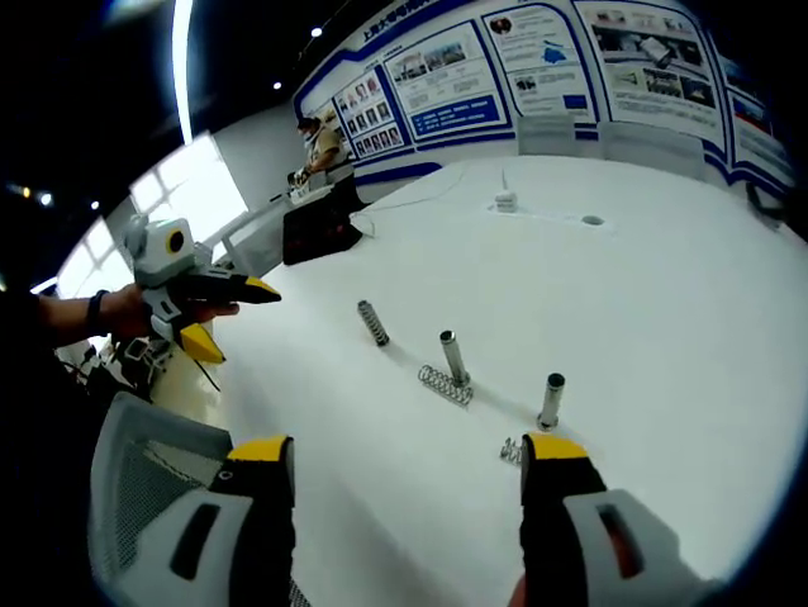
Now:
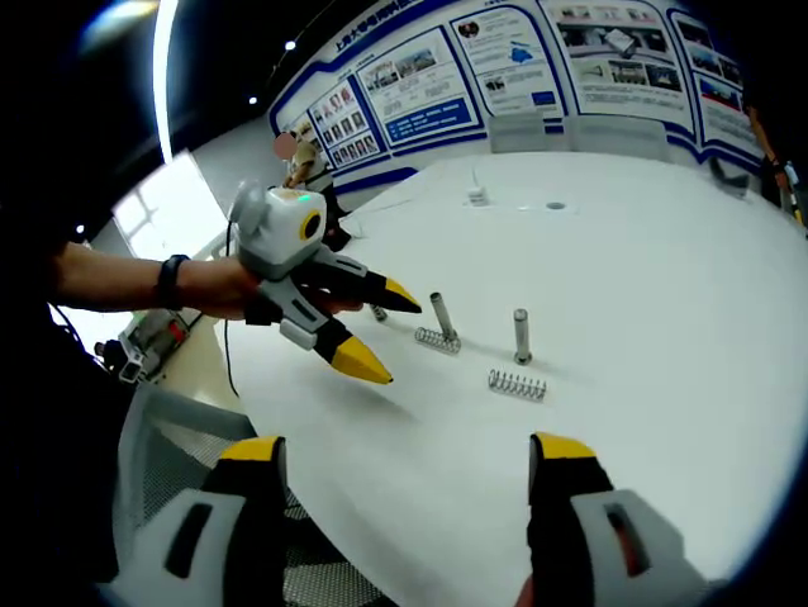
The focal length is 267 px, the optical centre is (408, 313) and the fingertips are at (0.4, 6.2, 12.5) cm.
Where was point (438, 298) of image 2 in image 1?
[450, 339]
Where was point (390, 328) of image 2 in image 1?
[390, 358]
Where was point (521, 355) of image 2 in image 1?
[545, 419]
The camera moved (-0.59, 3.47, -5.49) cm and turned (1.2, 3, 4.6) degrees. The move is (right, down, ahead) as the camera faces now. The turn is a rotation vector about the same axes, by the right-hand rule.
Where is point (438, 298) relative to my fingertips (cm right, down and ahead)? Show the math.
In image 1: (450, 339)
Lens distortion: small
Without the rotation = (450, 339) rotated by (-1.2, -3, -4.6) degrees = (438, 342)
Shift in y = 342 - 298 = 44 px
Pixels from centre = 342 - 313 = 29 px
Depth = (focal length × move down - pixels from centre × move ahead) / shift = (267 × 3.47 - 29 × (-5.49)) / 44 = (926.49 - (-159.21)) / 44 = 1085.7 / 44 = 24.7 cm
Right of the camera = (x - centre x) × depth / focal length = (438 - 408) × 24.7 / 267 = 2.8 cm
Down from the camera = (y - centre y) × depth / focal length = (298 - 313) × 24.7 / 267 = -1.4 cm
From the fingertips = (right, down, depth) - fingertips = (2.8, -1.4, 24.7) - (0.4, 6.2, 12.5) = (2.4, -7.6, 12.2) cm
Between the fingers? no
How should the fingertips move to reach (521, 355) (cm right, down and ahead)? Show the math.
In image 1: (545, 419)
Lens distortion: too large to triangulate
Estimated depth ≈ 22.3 cm
Right of the camera ≈ 10.1 cm
Down from the camera ≈ 3.7 cm
From the fingertips = (right, down, depth) - fingertips = (10.1, 3.7, 22.3) - (0.4, 6.2, 12.5) = (9.7, -2.5, 9.8) cm
Between the fingers? no
